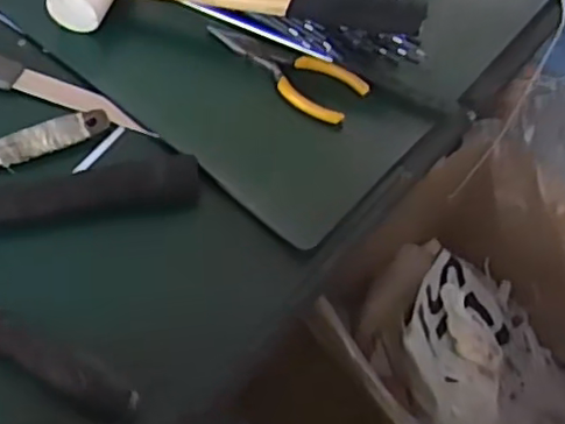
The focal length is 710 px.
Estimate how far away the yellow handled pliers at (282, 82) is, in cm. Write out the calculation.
Edge pixels: (224, 28), (360, 96)
Actual size parallel to the image plane ≈ 10.8 cm
Size in pixels = √((360 − 224)² + (96 − 28)²) = 152 px
Distance from the camera = focal length × actual size / size in pixels = 710 × 10.8 / 152 = 50.4 cm
